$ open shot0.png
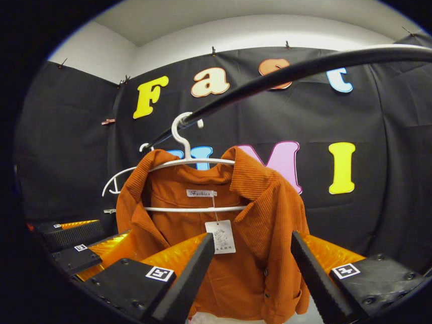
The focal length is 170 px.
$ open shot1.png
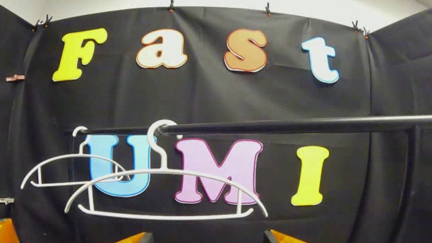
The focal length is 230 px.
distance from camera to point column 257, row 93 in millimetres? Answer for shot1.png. Roughly 1002 millimeters.
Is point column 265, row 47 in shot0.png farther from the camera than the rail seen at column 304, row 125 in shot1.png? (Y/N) Y.
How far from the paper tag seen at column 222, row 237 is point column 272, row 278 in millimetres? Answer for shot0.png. Roughly 158 millimeters.
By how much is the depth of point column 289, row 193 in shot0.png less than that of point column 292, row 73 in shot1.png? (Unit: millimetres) 795 millimeters.
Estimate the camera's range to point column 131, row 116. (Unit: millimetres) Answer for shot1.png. Roughly 952 millimeters.
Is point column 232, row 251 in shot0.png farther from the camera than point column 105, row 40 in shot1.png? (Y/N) N.
